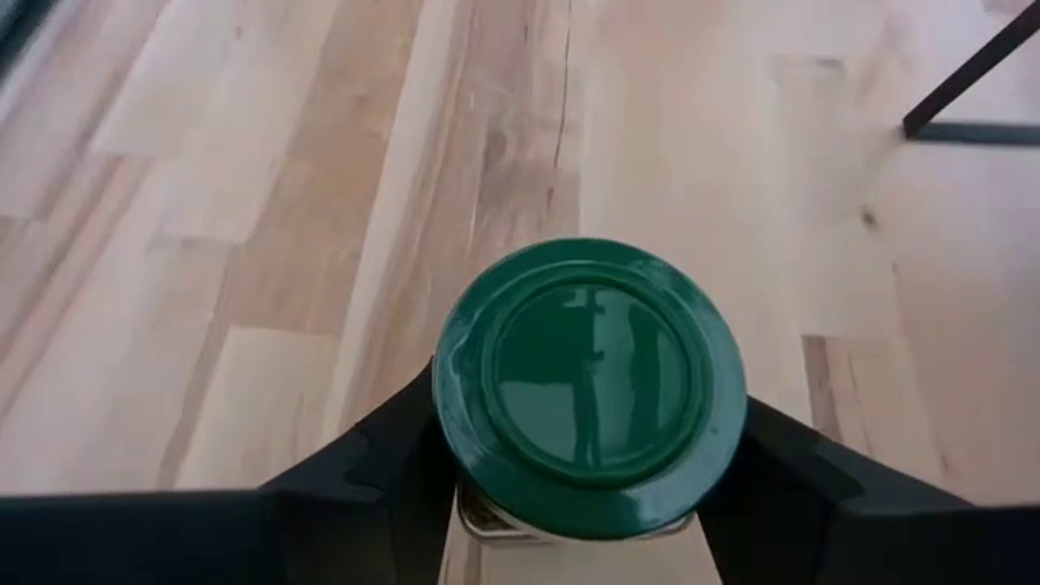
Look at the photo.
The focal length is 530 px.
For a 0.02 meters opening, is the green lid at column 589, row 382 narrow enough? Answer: No.
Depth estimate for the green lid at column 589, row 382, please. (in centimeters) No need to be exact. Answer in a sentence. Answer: Relative to the camera, the green lid at column 589, row 382 sits at a depth of 7 centimeters.
